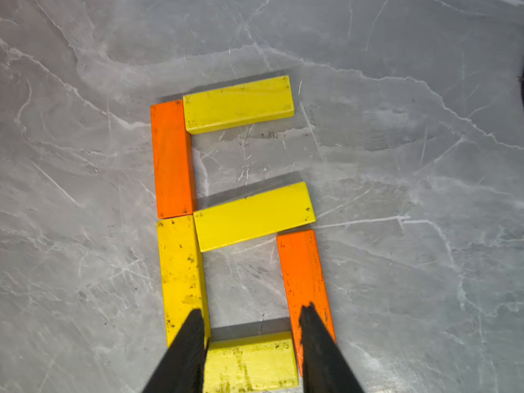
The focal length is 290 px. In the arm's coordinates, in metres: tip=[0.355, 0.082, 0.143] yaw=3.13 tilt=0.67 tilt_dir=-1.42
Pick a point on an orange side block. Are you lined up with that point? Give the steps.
Orange side block: at (301, 273)
Where the gripper would land, going straight down: (275, 266)
Offset right in the picture ≈ 0.020 m
Offset up in the picture ≈ -0.002 m
Picture right, in the arm's axes = (cos(yaw), sin(yaw)) = (cos(3.13), sin(3.13)) = (-1.000, 0.012)
Picture up, in the arm's axes = (-sin(yaw), cos(yaw)) = (-0.012, -1.000)
Move = offset right × picture right + offset up × picture up = 0.020 × (-1.000, 0.012) + (-0.002) × (-0.012, -1.000) = (-0.020, 0.002) m
New position = tip + move = (0.355, 0.082) + (-0.020, 0.002) = (0.335, 0.084) m
Length of the move = √((-0.020)² + 0.002²) = 0.02010 m
Lined up (within 0.02 m)? 0.02010 ≥ 0.02, so no
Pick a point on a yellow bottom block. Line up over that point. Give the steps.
Yellow bottom block: at (250, 366)
Where the gripper would land, going straight down: (275, 266)
Offset right in the picture ≈ -0.016 m
Offset up in the picture ≈ -0.060 m
Picture right, in the arm's axes = (cos(yaw), sin(yaw)) = (cos(3.13), sin(3.13)) = (-1.000, 0.012)
Picture up, in the arm's axes = (-sin(yaw), cos(yaw)) = (-0.012, -1.000)
Move = offset right × picture right + offset up × picture up = -0.016 × (-1.000, 0.012) + (-0.060) × (-0.012, -1.000) = (0.017, 0.060) m
New position = tip + move = (0.355, 0.082) + (0.017, 0.060) = (0.372, 0.142) m
Length of the move = √(0.017² + 0.060²) = 0.062 m
Already lined up (within 0.02 m)? 0.062 ≥ 0.02, so no
